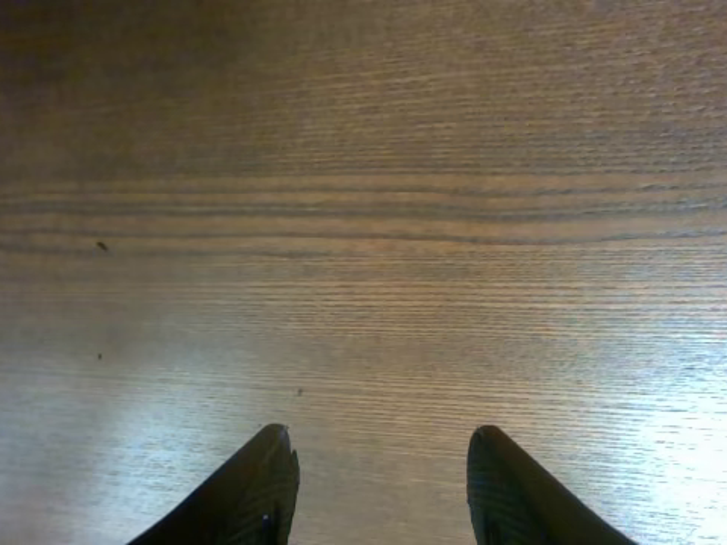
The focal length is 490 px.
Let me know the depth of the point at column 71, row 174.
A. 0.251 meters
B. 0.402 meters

A

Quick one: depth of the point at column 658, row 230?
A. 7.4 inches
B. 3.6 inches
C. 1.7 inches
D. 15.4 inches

A

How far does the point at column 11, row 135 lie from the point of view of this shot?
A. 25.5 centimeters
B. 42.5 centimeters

A

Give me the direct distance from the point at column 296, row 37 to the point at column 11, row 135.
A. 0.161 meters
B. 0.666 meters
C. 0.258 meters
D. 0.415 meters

A

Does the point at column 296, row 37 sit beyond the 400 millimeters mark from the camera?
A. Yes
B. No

B

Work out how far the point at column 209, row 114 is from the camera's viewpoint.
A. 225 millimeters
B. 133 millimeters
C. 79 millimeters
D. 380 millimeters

A

